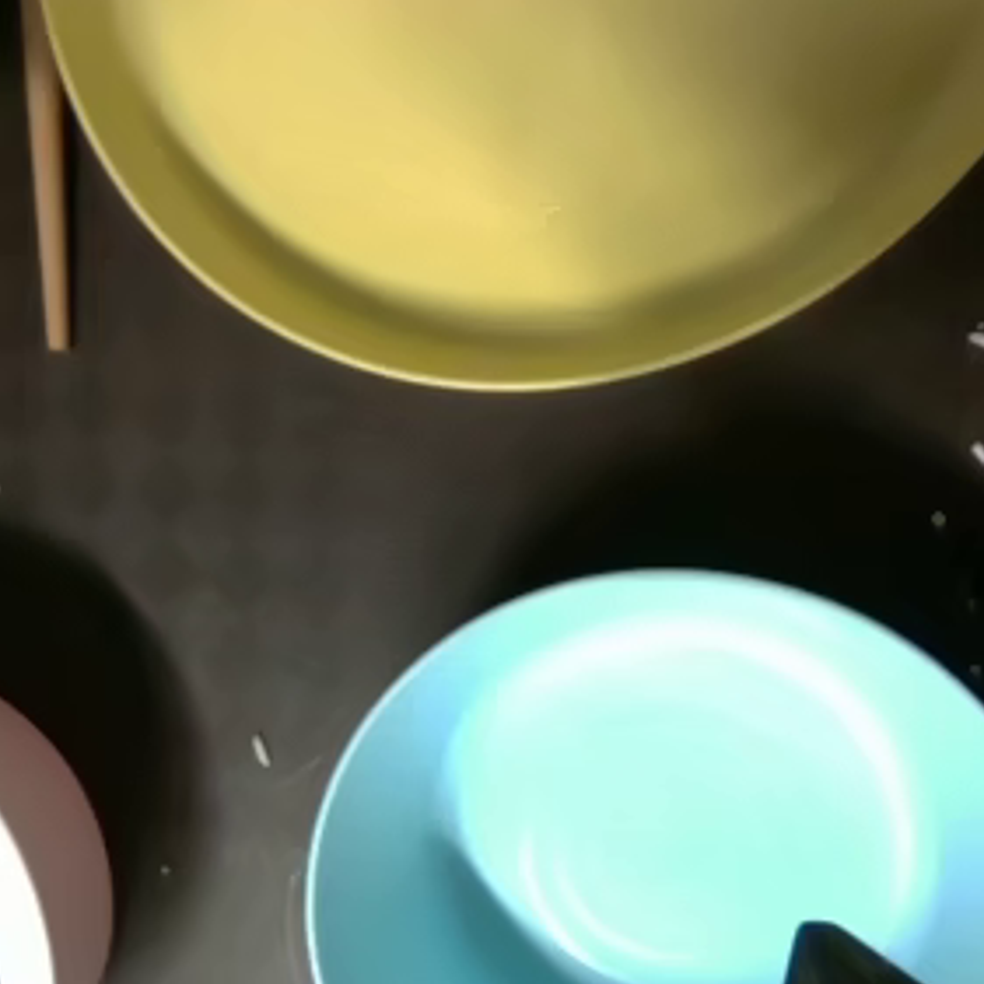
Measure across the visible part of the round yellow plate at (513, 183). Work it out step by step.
Actual size ≈ 14.7 cm
Edges: (120, 183), (950, 183)
Apparent size = 950 - 120 = 830 px
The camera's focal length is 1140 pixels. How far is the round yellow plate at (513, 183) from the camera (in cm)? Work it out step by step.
Depth = focal length * actual size / apparent size = 1140 * 14.7 / 830 = 20.2 cm
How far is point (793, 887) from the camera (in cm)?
21.5
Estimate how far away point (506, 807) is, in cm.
22.8
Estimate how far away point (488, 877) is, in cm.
23.1
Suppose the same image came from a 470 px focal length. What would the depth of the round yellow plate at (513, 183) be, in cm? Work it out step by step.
Depth = focal length * actual size / apparent size = 470 * 14.7 / 830 = 8.3 cm
